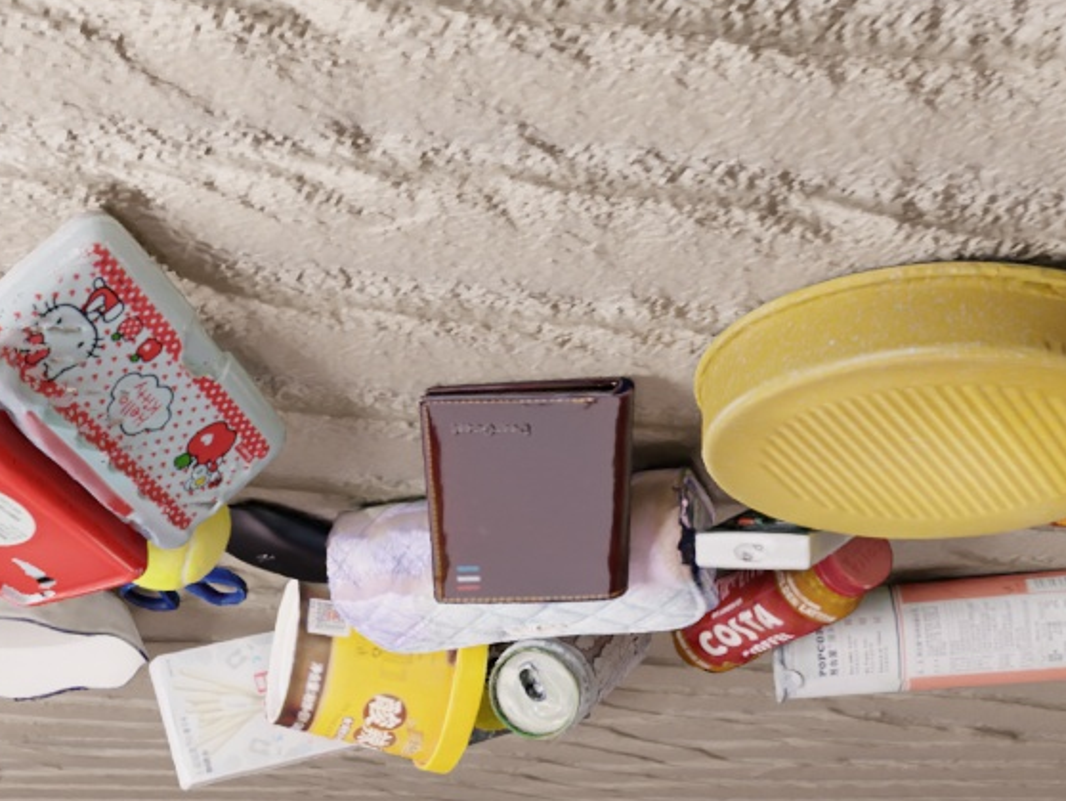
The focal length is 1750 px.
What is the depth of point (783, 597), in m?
1.00
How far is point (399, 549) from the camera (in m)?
0.90
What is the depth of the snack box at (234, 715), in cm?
112.3
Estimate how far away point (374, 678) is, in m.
1.01
